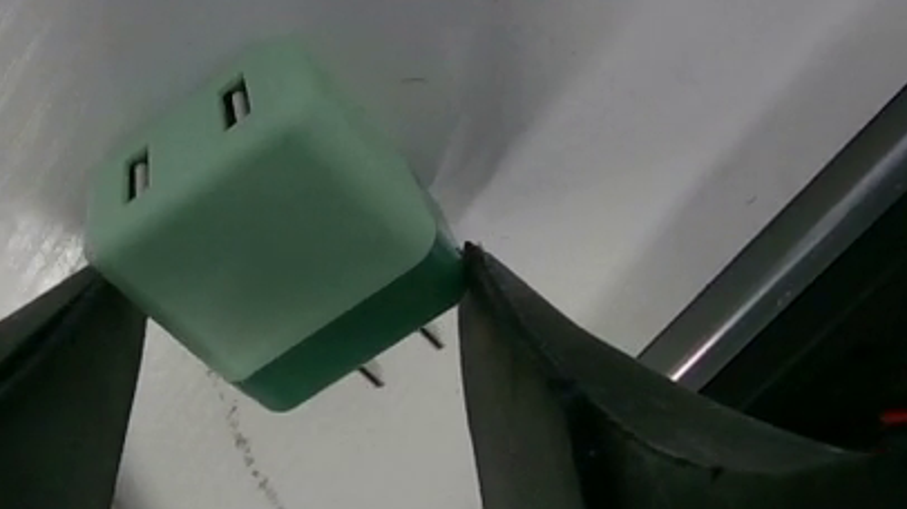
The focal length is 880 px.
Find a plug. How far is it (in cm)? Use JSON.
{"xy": [260, 222], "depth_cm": 12.0}
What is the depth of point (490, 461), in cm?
11.7
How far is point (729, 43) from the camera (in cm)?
14.9
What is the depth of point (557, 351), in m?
0.10
